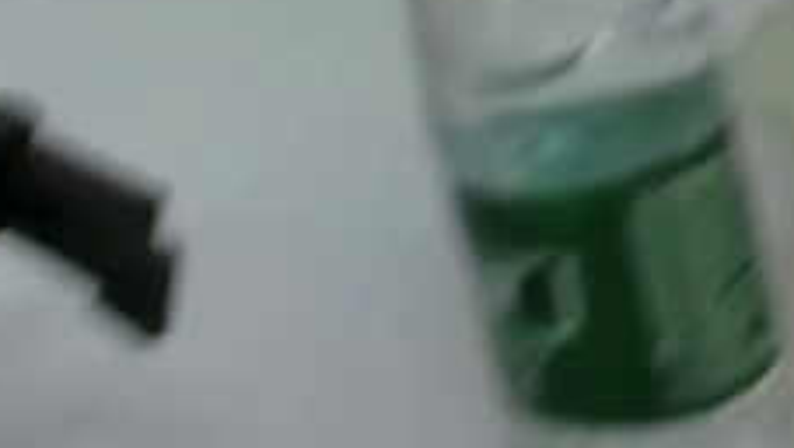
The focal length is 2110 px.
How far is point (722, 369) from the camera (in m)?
0.41
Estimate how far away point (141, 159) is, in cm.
70.5
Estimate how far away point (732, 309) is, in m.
0.41
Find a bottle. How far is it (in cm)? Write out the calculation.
Position in the image: (592, 169)
Edges: (431, 138), (723, 65)
Span in pixels = √((723 − 431)² + (138 − 65)²) = 301 px
Real span ≈ 5.8 cm
Depth = focal length × real span / span in pixels = 2110 × 5.8 / 301 = 40.7 cm
